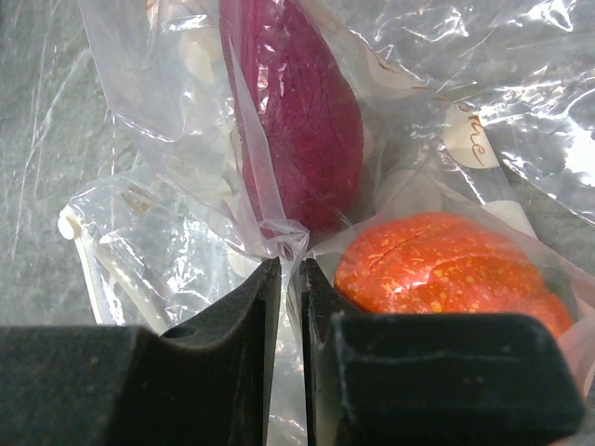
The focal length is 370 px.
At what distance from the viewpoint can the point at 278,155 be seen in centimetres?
12.5

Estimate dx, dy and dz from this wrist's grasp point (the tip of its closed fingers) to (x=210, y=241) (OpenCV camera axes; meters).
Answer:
(-0.054, -0.004, 0.071)

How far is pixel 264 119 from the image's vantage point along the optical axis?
0.120 metres

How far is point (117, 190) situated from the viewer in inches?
10.73

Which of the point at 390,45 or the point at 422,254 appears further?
the point at 390,45

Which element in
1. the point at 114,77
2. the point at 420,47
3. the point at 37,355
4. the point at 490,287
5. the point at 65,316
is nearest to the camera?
the point at 37,355

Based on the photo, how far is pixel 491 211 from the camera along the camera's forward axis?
134mm

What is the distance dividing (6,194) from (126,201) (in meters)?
0.240

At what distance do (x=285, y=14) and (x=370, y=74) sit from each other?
0.060 meters

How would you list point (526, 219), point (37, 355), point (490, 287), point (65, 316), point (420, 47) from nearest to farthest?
1. point (37, 355)
2. point (490, 287)
3. point (526, 219)
4. point (420, 47)
5. point (65, 316)

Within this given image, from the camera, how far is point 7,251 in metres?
0.399

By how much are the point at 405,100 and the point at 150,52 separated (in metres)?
0.189

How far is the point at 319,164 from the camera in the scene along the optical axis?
12.9cm

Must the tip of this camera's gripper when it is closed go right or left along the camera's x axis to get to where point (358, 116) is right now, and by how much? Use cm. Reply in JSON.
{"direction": "right", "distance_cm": 2.3}

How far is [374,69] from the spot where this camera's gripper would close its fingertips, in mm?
91

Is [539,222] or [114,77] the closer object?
[539,222]

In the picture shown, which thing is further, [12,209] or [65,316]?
[12,209]

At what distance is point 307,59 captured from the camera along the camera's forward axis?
0.116 meters

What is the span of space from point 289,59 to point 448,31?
7.6cm

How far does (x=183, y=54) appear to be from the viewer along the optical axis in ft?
0.753

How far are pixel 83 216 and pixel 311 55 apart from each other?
0.792 feet

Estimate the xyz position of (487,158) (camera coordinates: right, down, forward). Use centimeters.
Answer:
(6.9, -2.3, 13.7)

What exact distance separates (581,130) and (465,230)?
58mm

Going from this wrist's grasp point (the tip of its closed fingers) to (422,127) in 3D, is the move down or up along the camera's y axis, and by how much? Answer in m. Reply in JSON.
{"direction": "up", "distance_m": 0.055}

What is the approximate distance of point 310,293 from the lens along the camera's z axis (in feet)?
0.330

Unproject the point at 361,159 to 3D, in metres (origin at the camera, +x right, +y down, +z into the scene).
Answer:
(0.022, -0.023, 0.141)

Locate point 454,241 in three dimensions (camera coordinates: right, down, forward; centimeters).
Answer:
(4.5, 0.6, 10.9)
